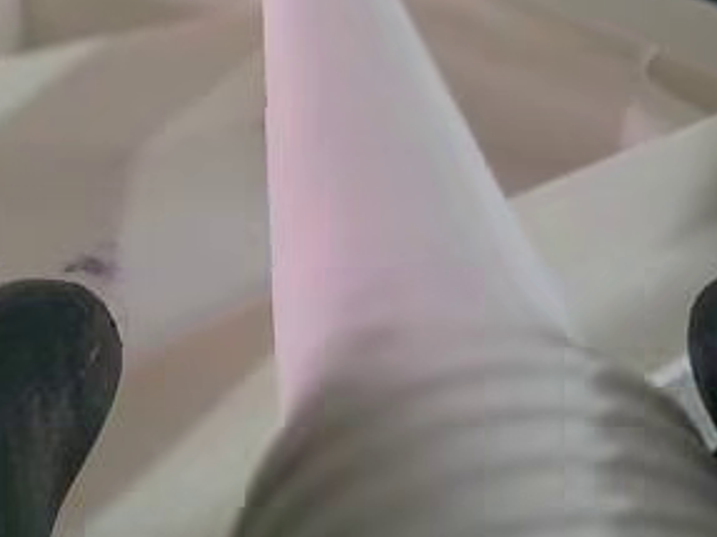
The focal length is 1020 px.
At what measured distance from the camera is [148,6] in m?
0.309

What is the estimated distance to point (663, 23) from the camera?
33.4cm

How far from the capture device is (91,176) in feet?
0.861

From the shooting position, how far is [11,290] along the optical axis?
9.2 cm

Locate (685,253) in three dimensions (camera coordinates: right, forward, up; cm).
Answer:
(8.7, 27.0, 0.4)

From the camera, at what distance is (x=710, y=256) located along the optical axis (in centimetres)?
27.2

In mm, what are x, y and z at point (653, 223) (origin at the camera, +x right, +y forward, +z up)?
(76, 263, 12)

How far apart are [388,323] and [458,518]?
0.022 meters

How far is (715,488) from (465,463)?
1.8cm

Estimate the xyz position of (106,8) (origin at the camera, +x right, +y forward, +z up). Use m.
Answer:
(-0.080, 0.311, 0.082)

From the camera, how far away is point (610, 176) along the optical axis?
0.240m

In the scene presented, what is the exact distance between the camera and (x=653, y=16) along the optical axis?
337 millimetres

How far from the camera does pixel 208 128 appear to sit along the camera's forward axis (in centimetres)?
28.6

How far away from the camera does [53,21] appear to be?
31.1cm
